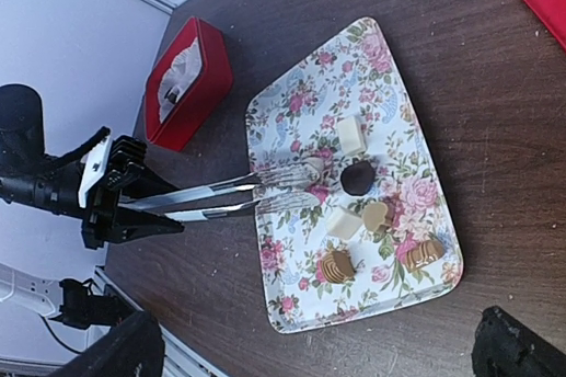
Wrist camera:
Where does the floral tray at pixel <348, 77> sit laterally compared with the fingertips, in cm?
3.7 cm to the right
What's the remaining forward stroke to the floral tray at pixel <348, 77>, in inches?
13.1 in
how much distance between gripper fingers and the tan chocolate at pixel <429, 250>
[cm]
19.8 cm
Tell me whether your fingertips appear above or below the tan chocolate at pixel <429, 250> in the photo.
below
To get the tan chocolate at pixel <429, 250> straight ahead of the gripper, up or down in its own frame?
down
